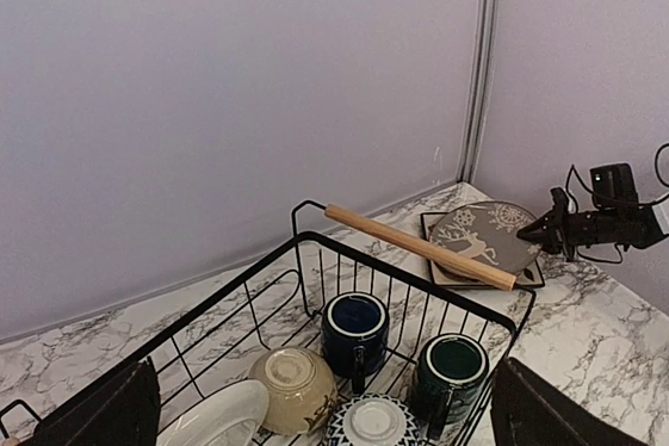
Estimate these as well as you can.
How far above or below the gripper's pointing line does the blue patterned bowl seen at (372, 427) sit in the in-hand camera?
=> down: 11.9 inches
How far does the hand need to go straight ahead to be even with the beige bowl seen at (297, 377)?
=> 8.8 inches
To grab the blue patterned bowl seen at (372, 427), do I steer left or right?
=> right
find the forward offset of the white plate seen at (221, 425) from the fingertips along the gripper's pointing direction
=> 4.6 inches
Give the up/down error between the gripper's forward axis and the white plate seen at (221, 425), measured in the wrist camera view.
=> down: 8.8 inches
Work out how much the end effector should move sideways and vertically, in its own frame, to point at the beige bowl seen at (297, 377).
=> left: 1.1 inches, then down: 11.4 inches
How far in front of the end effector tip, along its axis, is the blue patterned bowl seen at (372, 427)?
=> 6.4 inches
